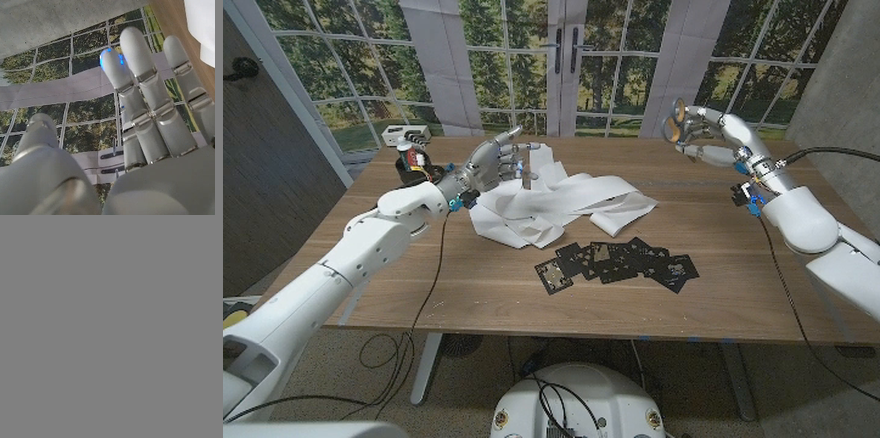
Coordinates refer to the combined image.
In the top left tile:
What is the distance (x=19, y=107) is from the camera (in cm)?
75.6

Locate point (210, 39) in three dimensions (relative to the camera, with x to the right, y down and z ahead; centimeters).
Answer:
(18.6, -11.5, 27.6)

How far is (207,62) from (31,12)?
962 mm

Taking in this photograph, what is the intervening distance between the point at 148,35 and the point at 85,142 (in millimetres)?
560

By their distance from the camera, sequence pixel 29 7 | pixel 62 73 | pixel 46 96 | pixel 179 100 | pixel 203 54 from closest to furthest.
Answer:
1. pixel 203 54
2. pixel 179 100
3. pixel 46 96
4. pixel 62 73
5. pixel 29 7

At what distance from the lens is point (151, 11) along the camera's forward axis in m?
0.882

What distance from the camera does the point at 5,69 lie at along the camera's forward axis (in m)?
0.972

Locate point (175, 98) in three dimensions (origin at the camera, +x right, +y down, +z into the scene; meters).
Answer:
(0.256, -0.031, 0.590)

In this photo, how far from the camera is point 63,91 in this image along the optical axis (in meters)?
0.779

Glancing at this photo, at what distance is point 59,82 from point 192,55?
0.587 meters

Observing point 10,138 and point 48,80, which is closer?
point 10,138

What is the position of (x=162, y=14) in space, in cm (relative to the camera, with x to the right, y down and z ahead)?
(23.9, -36.7, 69.7)

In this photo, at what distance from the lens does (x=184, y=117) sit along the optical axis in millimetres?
540

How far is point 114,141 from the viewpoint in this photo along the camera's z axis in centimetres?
56.3

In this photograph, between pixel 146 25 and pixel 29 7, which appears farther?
pixel 29 7

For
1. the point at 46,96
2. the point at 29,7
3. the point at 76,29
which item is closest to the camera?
the point at 46,96

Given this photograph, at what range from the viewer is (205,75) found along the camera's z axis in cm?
41.2

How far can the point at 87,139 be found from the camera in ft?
1.945

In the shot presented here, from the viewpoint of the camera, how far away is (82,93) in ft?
2.456

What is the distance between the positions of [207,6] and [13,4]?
0.958 metres

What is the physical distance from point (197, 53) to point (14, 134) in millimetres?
663

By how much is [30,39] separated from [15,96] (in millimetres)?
427

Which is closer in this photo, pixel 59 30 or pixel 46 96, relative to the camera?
pixel 46 96
